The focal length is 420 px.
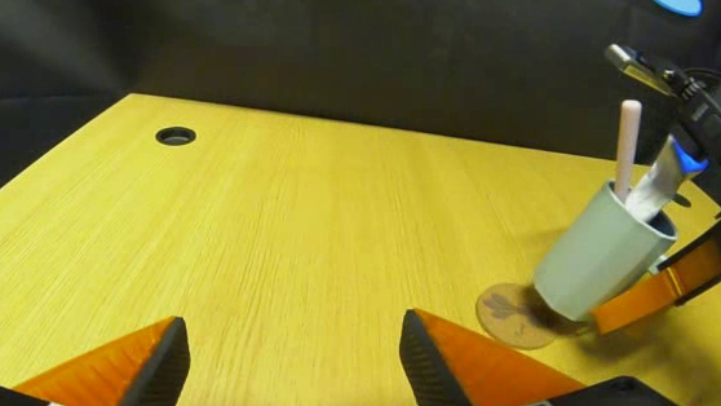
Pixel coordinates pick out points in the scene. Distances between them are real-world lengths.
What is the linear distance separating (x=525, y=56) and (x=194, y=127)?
0.501m

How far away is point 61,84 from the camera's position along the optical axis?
1.507ft

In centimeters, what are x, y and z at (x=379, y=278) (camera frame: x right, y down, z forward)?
(1.6, 7.1, 33.5)

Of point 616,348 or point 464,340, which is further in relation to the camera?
point 616,348

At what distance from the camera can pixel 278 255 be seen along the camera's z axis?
33.3 cm

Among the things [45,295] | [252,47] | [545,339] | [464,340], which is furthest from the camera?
[252,47]

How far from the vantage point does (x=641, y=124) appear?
0.661 m

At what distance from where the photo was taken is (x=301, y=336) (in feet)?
0.877

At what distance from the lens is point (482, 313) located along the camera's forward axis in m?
0.315

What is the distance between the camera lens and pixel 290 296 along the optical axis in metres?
0.297

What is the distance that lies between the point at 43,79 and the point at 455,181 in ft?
1.961

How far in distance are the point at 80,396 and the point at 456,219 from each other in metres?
0.394

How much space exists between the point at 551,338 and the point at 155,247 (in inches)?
13.01

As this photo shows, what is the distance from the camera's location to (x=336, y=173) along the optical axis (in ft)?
1.531

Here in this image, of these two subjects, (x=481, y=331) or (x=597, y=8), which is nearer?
(x=481, y=331)

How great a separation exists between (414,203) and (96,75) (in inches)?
18.96

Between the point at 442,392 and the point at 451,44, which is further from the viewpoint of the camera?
the point at 451,44

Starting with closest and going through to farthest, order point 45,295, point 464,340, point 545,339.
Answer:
point 464,340, point 45,295, point 545,339

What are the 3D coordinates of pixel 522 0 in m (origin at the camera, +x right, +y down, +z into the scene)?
(0.251, -0.319, 0.505)

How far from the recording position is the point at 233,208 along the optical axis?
37.1 centimetres

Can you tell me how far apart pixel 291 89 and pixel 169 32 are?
19.7 cm

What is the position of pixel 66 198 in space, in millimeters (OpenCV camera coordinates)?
(-270, 5, 314)

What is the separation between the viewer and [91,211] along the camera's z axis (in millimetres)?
312
